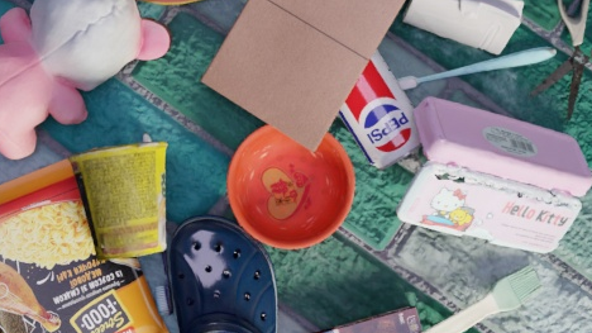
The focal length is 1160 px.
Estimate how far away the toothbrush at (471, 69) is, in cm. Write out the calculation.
Opposite edges: (399, 86), (556, 51)
Physical size across the view ≈ 17.2 cm
Size in the image = sqrt((556 - 399)^2 + (86 - 51)^2) = 161 px
Depth = focal length * physical size / size in the image = 1160 * 17.2 / 161 = 123.9 cm
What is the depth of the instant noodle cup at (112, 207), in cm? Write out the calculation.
Opposite edges: (118, 146), (118, 259)
Physical size across the view ≈ 11.2 cm
Size in the image = 259 - 146 = 113 px
Depth = focal length * physical size / size in the image = 1160 * 11.2 / 113 = 115.0 cm
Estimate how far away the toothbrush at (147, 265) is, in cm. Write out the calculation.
Opposite edges: (148, 134), (157, 305)
Physical size across the view ≈ 17.5 cm
Size in the image = sqrt((157 - 148)^2 + (305 - 134)^2) = 171 px
Depth = focal length * physical size / size in the image = 1160 * 17.5 / 171 = 118.7 cm
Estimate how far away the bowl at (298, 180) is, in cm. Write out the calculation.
Opposite edges: (226, 186), (355, 186)
Physical size across the view ≈ 13.3 cm
Size in the image = 355 - 226 = 129 px
Depth = focal length * physical size / size in the image = 1160 * 13.3 / 129 = 119.6 cm
